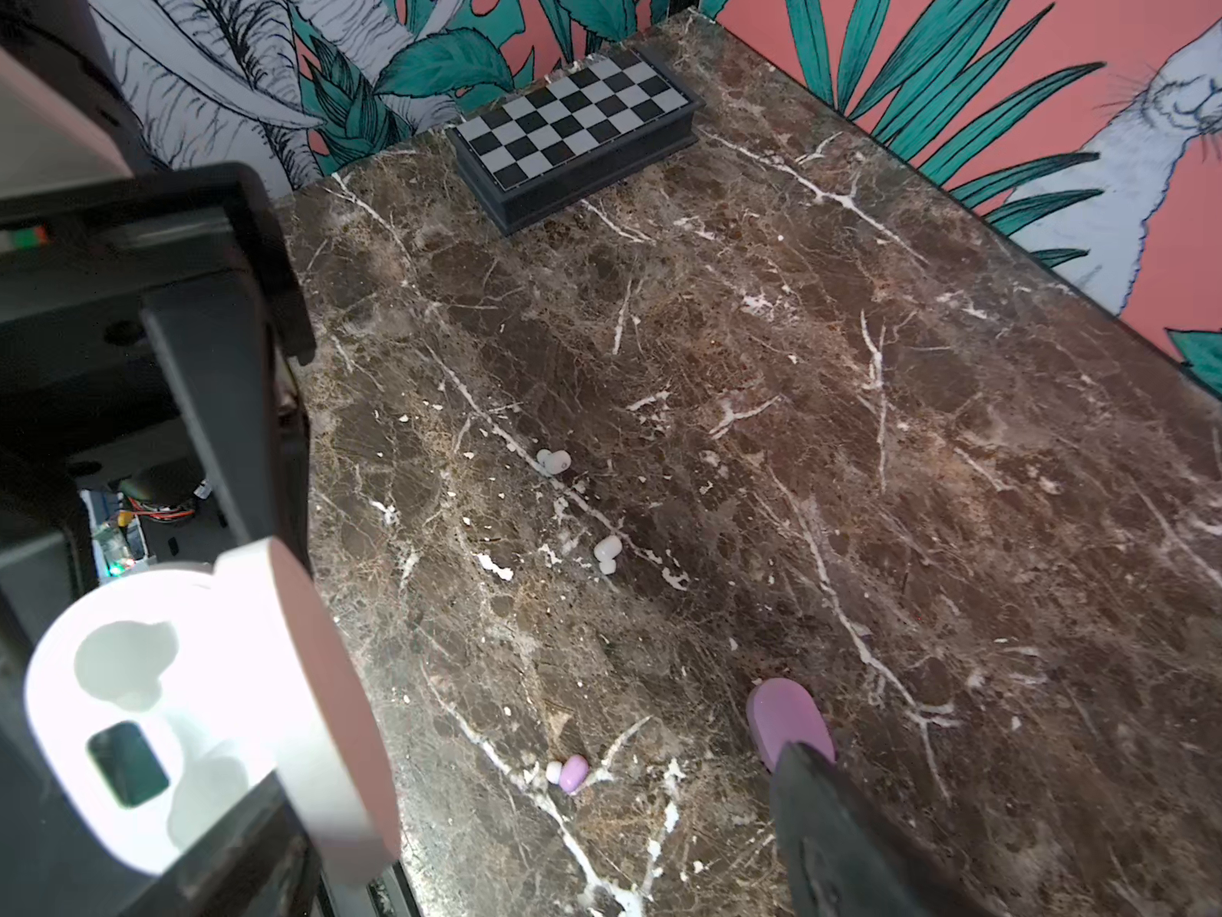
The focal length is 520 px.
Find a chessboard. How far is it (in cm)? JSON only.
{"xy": [551, 145], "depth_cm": 53.0}
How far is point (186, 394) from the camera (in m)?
0.103
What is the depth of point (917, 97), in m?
0.537
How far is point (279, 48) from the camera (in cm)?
51.6
